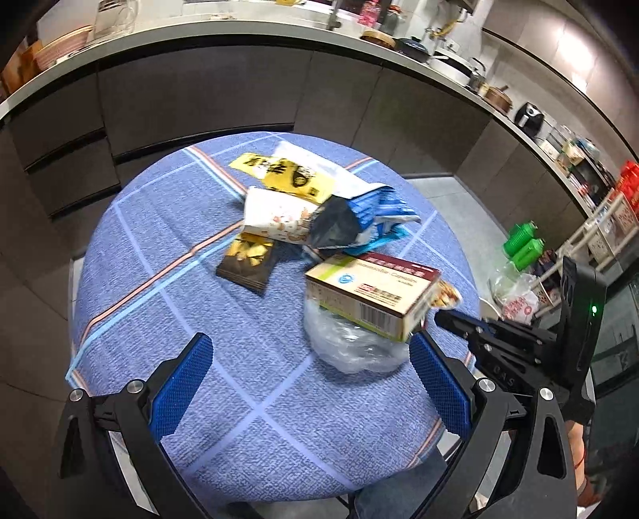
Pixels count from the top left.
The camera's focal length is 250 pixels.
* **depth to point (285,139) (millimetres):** 425
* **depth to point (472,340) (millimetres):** 163
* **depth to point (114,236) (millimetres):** 232
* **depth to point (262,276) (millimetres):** 242
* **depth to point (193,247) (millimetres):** 253
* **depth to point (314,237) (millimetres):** 226
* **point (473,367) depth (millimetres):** 247
